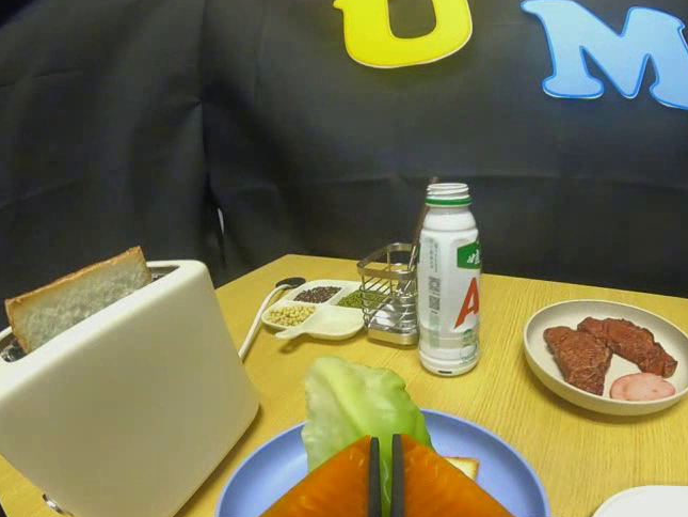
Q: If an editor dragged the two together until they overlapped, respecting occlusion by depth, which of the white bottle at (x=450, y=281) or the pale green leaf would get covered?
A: The white bottle.
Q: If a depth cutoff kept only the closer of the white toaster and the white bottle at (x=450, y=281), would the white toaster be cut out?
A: No.
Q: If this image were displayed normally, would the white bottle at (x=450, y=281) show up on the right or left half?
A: Right.
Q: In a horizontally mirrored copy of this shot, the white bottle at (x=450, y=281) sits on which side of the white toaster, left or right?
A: Left.
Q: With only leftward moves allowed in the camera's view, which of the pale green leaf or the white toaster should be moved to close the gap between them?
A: The pale green leaf.
